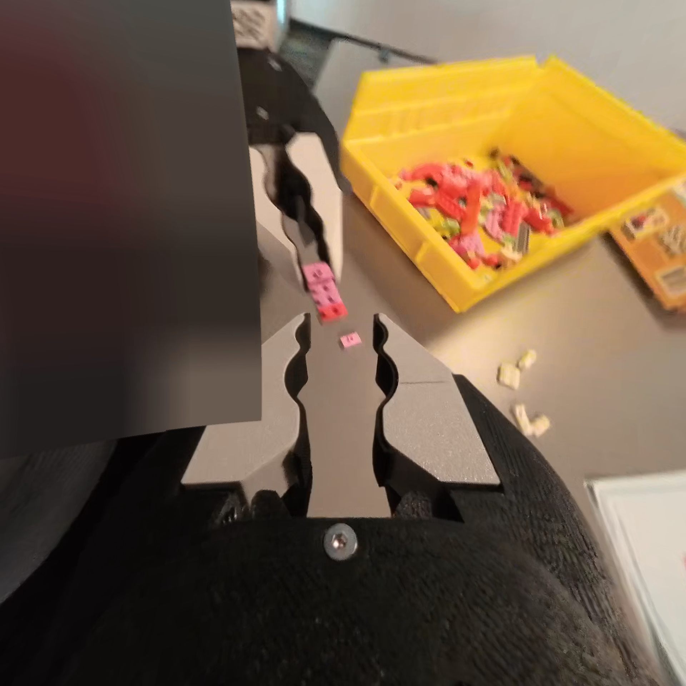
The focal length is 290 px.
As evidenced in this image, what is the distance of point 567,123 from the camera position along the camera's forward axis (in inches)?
13.83

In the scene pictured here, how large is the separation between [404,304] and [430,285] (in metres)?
0.04

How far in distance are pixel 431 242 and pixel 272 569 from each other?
243 mm

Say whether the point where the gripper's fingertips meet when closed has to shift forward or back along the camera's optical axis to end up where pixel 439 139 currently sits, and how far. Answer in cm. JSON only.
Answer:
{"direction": "forward", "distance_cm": 18.9}

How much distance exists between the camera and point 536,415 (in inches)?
9.49

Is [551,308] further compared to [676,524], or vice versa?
[551,308]

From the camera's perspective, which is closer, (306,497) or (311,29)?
(306,497)

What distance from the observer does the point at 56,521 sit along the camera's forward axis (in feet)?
0.67

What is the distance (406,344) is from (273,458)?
6.4 cm

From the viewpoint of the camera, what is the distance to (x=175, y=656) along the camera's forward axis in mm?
39

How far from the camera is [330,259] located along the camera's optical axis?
179mm

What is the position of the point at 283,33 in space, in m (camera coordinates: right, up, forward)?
(-0.417, 2.169, 2.018)

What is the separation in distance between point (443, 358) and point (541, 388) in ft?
0.30

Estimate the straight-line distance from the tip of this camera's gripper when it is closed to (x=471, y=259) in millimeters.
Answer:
211

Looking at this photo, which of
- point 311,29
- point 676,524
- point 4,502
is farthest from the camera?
point 311,29

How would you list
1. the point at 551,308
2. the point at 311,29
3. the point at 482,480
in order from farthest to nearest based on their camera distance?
the point at 311,29, the point at 551,308, the point at 482,480

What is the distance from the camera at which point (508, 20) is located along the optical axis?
6.277ft

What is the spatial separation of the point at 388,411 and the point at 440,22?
2.98 meters

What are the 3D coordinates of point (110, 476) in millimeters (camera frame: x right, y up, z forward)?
(-197, -113, 244)

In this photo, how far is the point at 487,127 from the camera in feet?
1.22

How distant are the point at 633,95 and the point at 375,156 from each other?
327.0 centimetres

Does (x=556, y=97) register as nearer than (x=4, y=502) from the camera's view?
No

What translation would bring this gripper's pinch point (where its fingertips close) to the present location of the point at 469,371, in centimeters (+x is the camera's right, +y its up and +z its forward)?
(11.0, -3.8, 9.7)

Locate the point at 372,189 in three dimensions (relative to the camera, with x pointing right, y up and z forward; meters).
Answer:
(0.028, 0.147, 0.274)

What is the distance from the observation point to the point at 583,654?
39 millimetres

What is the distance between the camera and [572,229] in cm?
19.3

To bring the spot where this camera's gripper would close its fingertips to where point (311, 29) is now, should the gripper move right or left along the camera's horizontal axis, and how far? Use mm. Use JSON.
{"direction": "left", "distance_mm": 233}
